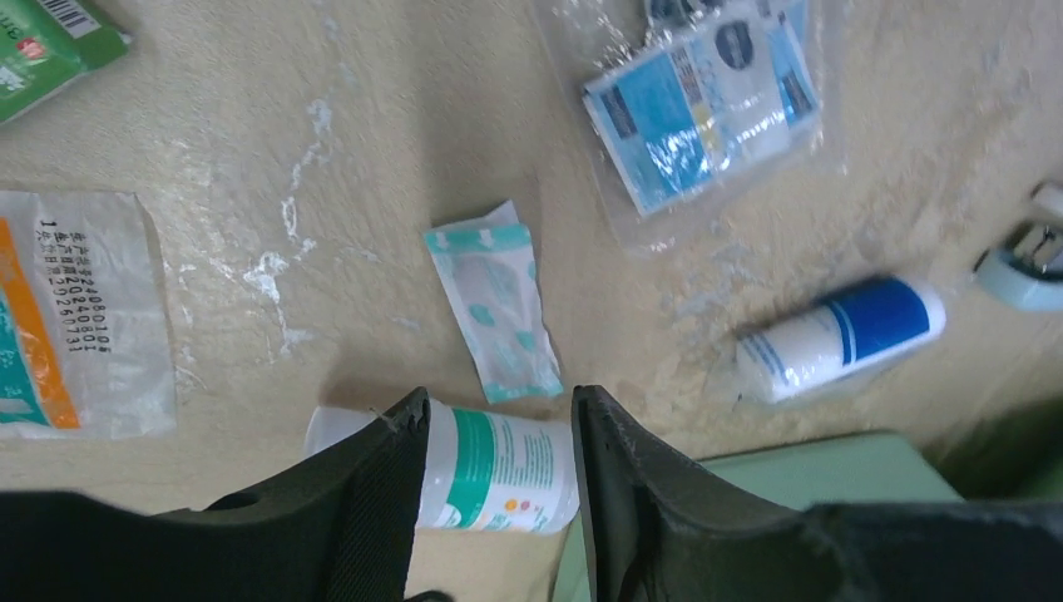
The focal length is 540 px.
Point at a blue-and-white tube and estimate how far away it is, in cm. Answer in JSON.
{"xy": [876, 320], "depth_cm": 21.9}
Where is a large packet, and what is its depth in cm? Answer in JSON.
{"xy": [87, 364], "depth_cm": 16.3}
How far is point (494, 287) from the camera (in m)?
0.175
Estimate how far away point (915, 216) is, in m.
0.220
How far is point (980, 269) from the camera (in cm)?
24.8
